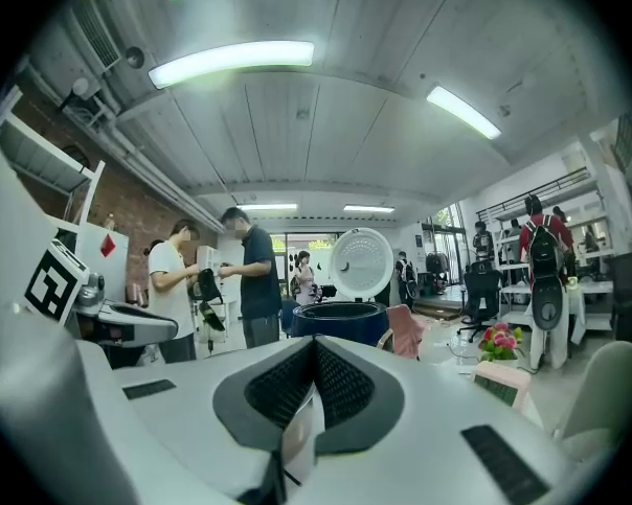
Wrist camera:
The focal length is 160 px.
I'd like to know the distance between the cooker at pixel x=339, y=321 and the surface at x=435, y=302. [feet]

13.6 feet.

Find the distance between the cooker at pixel x=339, y=321 and the camera. [feet]

1.1 feet.

Camera distance of the surface at x=334, y=153 in feet?

6.8 feet.

Give me the depth of the surface at x=231, y=247. [feet]

12.5 feet.

The surface at x=239, y=129 or the surface at x=226, y=206: which one is farther away from the camera?

The surface at x=226, y=206.

Please report how much more distance separates the camera from the surface at x=281, y=226 than from the surface at x=423, y=187. [feet]

4.9 feet.

